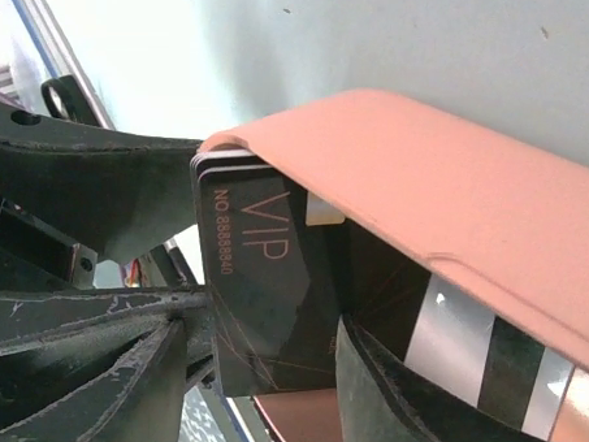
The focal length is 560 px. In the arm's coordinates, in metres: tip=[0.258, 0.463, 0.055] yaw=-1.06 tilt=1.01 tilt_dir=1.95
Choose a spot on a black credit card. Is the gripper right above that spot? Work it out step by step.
Black credit card: at (263, 278)
Going straight down, the gripper lands at: (379, 269)
Offset right in the image ≈ 0.002 m
Offset up in the image ≈ 0.020 m
Image right, in the arm's axes = (cos(yaw), sin(yaw)) = (cos(-1.06), sin(-1.06)) = (0.489, -0.872)
Image up, in the arm's axes = (-sin(yaw), cos(yaw)) = (0.872, 0.489)
Move = offset right × image right + offset up × image up = 0.002 × (0.489, -0.872) + 0.020 × (0.872, 0.489) = (0.018, 0.008) m
Target = tip + move = (0.258, 0.463) + (0.018, 0.008) = (0.276, 0.471) m
Distance to move = √(0.018² + 0.008²) = 0.01970 m
Lined up (within 0.02 m)? 0.01970 < 0.02, so yes
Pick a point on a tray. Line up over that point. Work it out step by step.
Tray: at (519, 237)
Going straight down, the gripper lands at: (379, 269)
Offset right in the image ≈ 0.049 m
Offset up in the image ≈ 0.063 m
Image right, in the arm's axes = (cos(yaw), sin(yaw)) = (cos(-1.06), sin(-1.06)) = (0.489, -0.872)
Image up, in the arm's axes = (-sin(yaw), cos(yaw)) = (0.872, 0.489)
Move = offset right × image right + offset up × image up = 0.049 × (0.489, -0.872) + 0.063 × (0.872, 0.489) = (0.079, -0.012) m
Target = tip + move = (0.258, 0.463) + (0.079, -0.012) = (0.337, 0.451) m
Distance to move = √(0.079² + (-0.012)²) = 0.080 m
Lined up to begin with (within 0.02 m)? 0.080 ≥ 0.02, so no
